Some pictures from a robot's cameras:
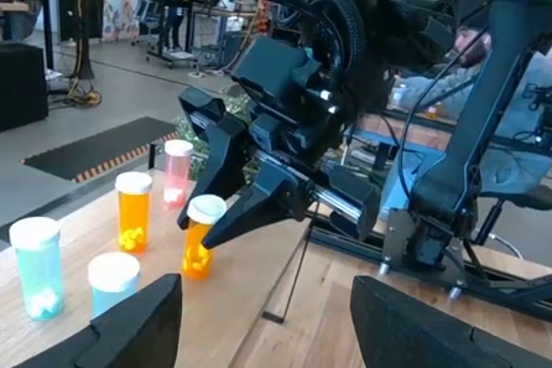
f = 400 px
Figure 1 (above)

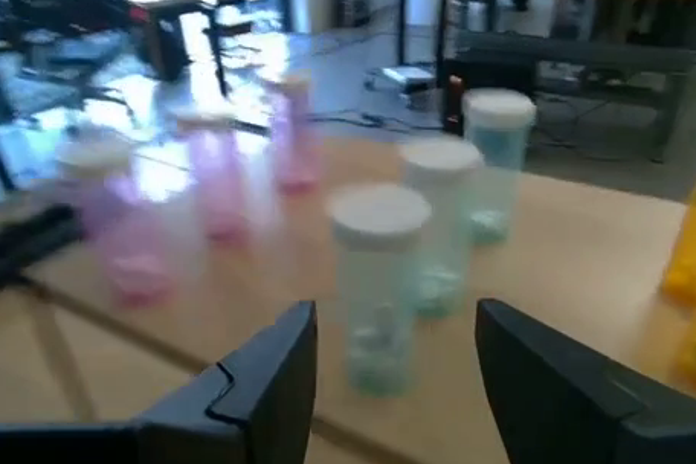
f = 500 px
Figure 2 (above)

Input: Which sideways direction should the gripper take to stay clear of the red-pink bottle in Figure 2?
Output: Right.
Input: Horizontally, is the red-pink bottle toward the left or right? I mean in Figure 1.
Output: Left.
